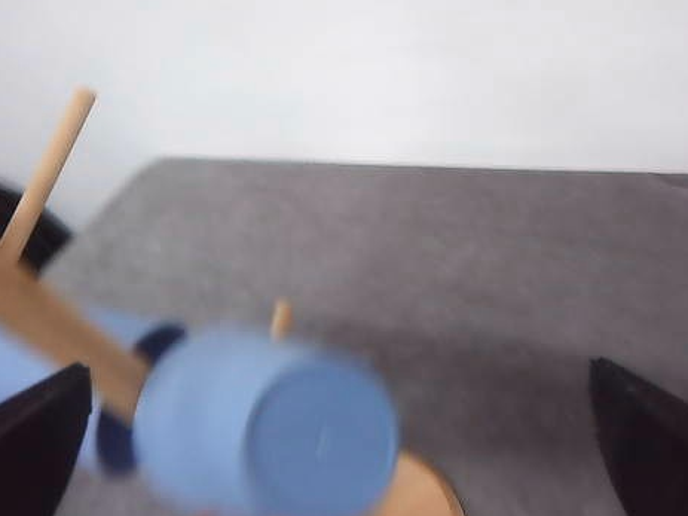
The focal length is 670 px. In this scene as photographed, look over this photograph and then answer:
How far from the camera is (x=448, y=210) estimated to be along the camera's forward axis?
66.2cm

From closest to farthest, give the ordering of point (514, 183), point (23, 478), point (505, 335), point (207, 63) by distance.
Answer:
point (23, 478), point (505, 335), point (514, 183), point (207, 63)

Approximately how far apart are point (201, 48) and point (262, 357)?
57.0 cm

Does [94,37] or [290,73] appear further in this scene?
[94,37]

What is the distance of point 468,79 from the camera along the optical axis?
583 mm

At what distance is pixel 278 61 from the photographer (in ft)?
2.311

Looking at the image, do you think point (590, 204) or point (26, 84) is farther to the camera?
point (26, 84)

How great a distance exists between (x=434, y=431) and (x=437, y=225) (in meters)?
0.227

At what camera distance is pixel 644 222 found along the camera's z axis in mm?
510

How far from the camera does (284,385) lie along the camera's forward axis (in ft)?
0.848

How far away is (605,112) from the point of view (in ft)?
1.759

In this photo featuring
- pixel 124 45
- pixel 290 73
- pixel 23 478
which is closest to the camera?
pixel 23 478

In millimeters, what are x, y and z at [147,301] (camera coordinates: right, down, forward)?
(-254, 56, 875)

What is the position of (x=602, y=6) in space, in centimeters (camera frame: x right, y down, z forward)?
(18.3, -17.8, 47.0)

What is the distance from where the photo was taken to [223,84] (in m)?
0.784

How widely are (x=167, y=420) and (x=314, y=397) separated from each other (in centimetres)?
6.6

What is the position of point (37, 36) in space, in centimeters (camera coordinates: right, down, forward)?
(-41.7, -30.2, 90.4)

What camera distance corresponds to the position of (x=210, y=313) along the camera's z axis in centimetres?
78.1

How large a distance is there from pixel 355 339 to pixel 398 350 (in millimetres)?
54

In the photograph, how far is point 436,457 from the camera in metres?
0.480

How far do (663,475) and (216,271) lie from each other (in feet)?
2.527

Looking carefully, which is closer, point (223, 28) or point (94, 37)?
point (223, 28)
